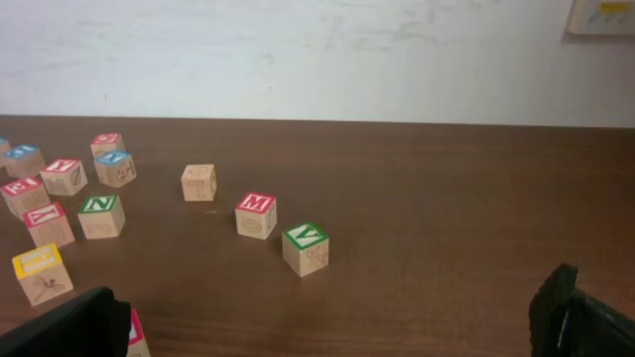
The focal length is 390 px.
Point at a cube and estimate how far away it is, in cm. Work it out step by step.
Pixel: (40, 270)
Opposite edges: (32, 251), (51, 298)
Size in pixels = √((51 - 32)² + (298 - 251)²) = 51 px
Physical size ≈ 4.1 cm
Distance from the camera = focal length × physical size / size in pixels = 390 × 4.1 / 51 = 31.4 cm
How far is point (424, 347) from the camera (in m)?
0.276
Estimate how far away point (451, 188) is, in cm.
45.7
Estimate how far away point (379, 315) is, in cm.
30.0
